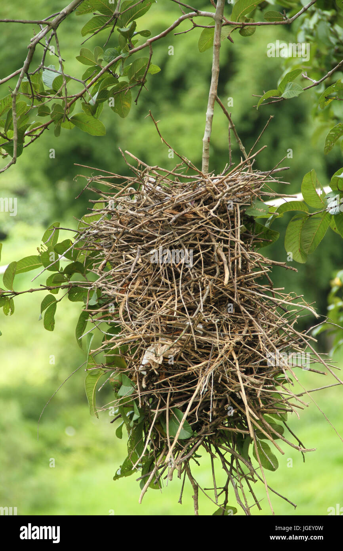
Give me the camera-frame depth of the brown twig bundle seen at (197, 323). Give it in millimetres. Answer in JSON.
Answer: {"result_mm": 1098}
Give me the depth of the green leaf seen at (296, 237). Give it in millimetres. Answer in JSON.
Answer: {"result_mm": 1329}
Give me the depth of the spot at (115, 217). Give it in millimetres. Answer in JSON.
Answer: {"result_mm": 1261}
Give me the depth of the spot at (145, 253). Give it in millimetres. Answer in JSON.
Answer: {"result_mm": 1208}
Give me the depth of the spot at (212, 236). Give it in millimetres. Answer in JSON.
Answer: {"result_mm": 1173}
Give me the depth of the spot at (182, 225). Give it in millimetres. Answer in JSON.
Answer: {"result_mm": 1177}
